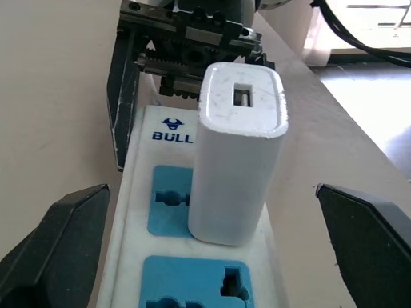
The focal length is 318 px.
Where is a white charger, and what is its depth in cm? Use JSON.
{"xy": [238, 150], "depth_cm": 8.2}
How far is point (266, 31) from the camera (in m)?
0.332
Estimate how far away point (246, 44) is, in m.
0.171
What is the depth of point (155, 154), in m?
0.138
